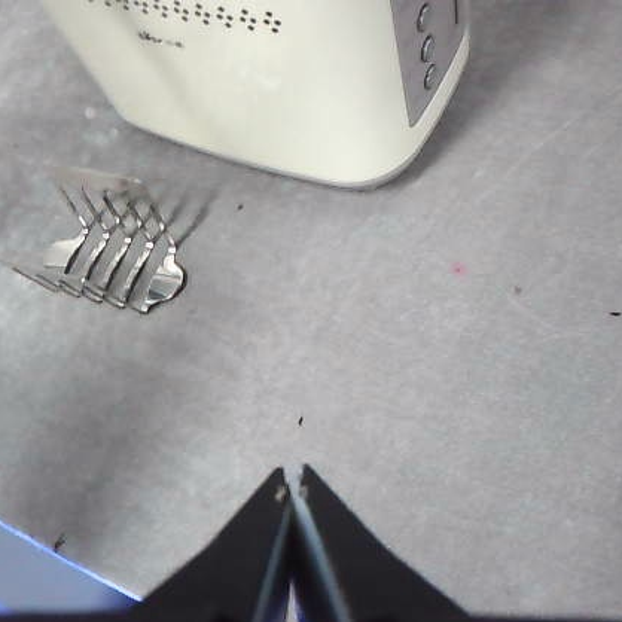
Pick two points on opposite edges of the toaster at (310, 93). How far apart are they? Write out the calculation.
True size ≈ 23.5 cm
Edges: (106, 93), (451, 93)
Size in the image = 451 − 106 = 345 px
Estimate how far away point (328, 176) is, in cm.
43.2
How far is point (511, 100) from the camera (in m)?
0.446
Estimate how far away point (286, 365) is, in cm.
41.4
